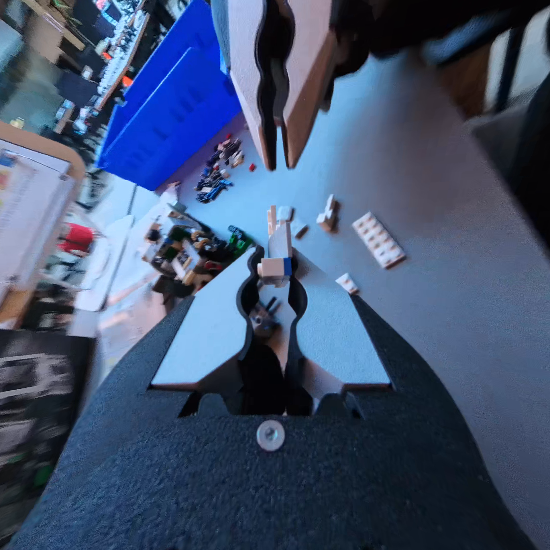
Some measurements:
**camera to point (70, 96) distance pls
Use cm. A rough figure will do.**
Point (70, 96) sits about 282 centimetres away.

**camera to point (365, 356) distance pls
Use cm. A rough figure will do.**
Point (365, 356) sits about 7 centimetres away.

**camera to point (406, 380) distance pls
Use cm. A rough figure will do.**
Point (406, 380) sits about 6 centimetres away.

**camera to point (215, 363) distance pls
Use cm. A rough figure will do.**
Point (215, 363) sits about 7 centimetres away.

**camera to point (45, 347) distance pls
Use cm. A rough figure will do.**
Point (45, 347) sits about 38 centimetres away.

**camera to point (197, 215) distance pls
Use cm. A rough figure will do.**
Point (197, 215) sits about 36 centimetres away.

